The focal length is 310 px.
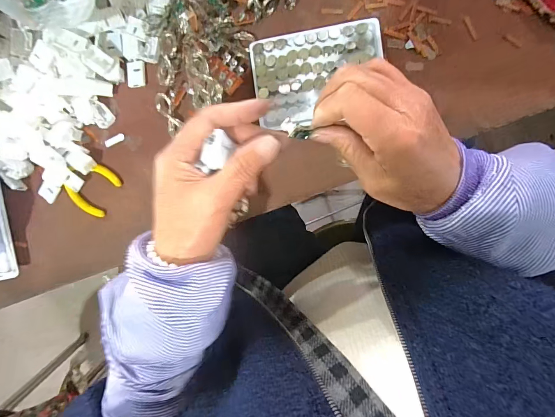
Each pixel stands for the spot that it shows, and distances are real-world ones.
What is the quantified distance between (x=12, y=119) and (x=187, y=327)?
28.3cm

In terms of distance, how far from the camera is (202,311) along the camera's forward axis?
9.10 inches

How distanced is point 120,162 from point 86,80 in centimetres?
9.1

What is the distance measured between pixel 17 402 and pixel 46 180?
2.972ft

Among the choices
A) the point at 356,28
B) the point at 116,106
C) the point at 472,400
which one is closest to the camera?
the point at 472,400

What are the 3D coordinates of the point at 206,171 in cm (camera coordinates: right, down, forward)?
(-5.4, -2.8, 22.7)

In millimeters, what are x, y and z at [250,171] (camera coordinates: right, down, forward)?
(-21, -28, 223)

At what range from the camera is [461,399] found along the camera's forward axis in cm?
20.1

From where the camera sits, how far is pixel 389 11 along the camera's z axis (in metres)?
0.30

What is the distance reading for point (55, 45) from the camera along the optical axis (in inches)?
11.64

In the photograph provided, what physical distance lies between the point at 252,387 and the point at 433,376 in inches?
4.81

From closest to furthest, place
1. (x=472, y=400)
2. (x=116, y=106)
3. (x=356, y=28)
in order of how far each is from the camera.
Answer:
(x=472, y=400), (x=356, y=28), (x=116, y=106)

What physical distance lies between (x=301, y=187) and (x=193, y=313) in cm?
16.7

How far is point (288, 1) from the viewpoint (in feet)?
1.01

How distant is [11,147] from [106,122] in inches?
3.85

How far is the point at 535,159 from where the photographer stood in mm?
267

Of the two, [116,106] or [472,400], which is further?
[116,106]

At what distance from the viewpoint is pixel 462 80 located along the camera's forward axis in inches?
12.06

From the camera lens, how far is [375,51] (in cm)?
30.1

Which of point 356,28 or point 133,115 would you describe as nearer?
point 356,28

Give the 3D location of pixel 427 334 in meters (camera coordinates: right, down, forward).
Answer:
(0.109, 0.091, 0.237)

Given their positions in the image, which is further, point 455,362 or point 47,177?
point 47,177

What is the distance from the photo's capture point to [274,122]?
12.32 inches
